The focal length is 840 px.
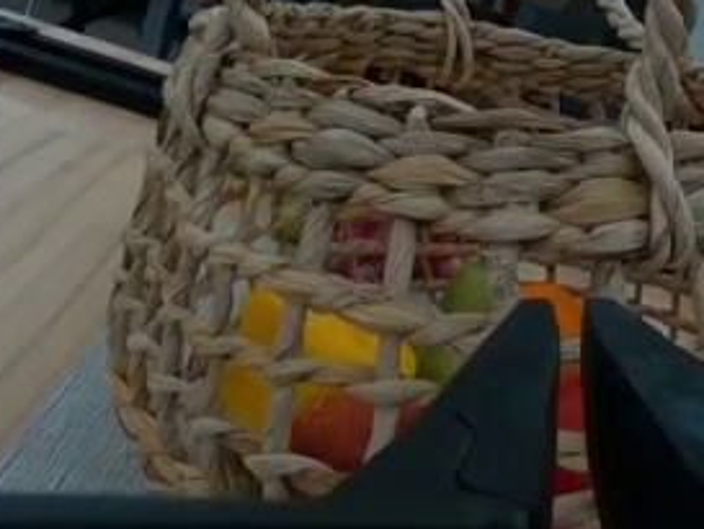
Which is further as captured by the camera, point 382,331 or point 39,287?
point 39,287

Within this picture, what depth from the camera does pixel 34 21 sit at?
85.7 cm

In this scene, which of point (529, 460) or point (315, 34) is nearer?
point (529, 460)

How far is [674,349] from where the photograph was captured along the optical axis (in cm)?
8.4

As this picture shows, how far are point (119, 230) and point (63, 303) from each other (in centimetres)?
9.9

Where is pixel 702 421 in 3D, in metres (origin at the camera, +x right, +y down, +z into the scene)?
(0.030, 0.014, 0.068)

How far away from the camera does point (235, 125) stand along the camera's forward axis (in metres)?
0.175

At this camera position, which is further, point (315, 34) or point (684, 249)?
point (315, 34)

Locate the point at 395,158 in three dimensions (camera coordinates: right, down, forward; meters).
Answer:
(0.009, -0.020, 0.159)

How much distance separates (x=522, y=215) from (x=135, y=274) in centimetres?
10.4

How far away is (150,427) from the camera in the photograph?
207 millimetres

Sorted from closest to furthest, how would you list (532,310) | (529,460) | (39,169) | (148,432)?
1. (529,460)
2. (532,310)
3. (148,432)
4. (39,169)

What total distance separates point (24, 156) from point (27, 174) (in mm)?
30

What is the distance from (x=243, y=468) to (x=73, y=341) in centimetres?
27.2

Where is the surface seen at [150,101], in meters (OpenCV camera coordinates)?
(-0.171, -0.143, 0.759)

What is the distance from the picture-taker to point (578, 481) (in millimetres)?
169

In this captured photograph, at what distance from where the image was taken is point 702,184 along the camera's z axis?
15.2cm

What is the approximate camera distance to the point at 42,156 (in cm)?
62.4

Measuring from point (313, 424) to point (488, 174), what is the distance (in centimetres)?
6.5

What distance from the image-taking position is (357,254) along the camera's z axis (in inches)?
6.50

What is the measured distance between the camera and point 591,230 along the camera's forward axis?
150 mm

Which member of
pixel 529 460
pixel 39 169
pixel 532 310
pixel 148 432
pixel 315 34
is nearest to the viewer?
pixel 529 460

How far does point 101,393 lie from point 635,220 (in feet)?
1.018
